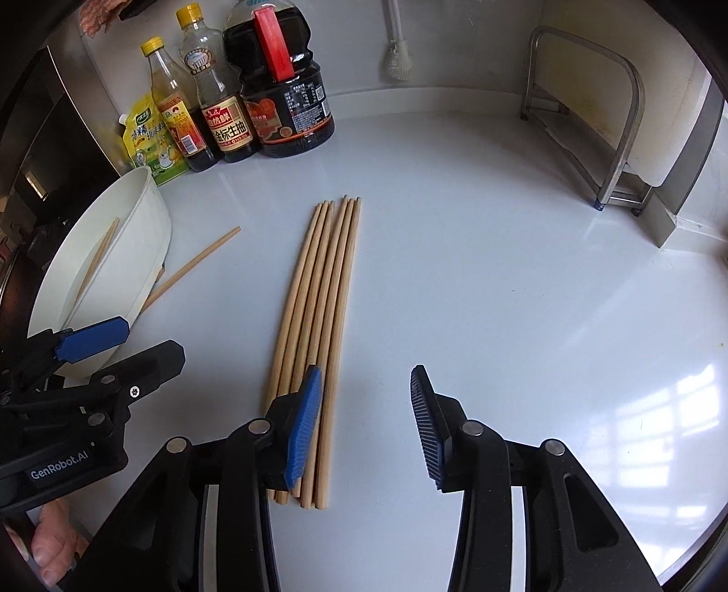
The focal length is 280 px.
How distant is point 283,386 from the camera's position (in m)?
0.164

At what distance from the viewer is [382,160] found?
0.885ft

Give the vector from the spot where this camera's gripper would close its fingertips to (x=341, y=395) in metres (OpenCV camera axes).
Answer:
(-0.016, 0.015, 0.033)

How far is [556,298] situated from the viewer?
0.558 ft

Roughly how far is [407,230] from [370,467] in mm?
173

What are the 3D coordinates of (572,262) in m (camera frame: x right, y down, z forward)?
(0.169, -0.039, 0.181)

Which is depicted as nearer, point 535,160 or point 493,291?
point 493,291

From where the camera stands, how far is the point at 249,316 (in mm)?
199

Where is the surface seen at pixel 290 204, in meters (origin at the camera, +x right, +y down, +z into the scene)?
(-0.074, -0.104, 0.254)

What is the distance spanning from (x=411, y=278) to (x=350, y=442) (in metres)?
0.116

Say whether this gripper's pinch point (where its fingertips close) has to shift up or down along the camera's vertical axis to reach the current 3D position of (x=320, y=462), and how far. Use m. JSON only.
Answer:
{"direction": "down", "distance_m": 0.050}

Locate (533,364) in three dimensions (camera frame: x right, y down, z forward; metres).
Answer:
(0.107, 0.035, 0.152)

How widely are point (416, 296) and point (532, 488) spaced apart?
0.143 m

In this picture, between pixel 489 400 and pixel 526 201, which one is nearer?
pixel 489 400

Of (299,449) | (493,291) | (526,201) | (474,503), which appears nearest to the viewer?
(474,503)

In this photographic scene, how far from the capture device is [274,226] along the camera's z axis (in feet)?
0.796

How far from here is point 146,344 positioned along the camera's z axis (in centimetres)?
20.2

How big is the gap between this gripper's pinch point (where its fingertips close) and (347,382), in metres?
0.039

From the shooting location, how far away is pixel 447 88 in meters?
0.291

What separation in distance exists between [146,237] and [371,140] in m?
0.276

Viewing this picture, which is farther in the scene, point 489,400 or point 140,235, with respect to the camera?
point 140,235

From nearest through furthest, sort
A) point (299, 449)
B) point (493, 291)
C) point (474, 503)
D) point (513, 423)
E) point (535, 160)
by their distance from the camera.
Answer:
point (474, 503), point (299, 449), point (513, 423), point (493, 291), point (535, 160)

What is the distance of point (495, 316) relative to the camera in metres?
0.172

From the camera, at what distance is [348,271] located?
0.200 meters

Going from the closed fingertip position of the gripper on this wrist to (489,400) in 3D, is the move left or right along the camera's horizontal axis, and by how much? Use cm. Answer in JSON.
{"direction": "right", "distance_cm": 7.2}

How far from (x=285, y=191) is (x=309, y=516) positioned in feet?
0.940

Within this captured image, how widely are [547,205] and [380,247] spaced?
17.1 centimetres
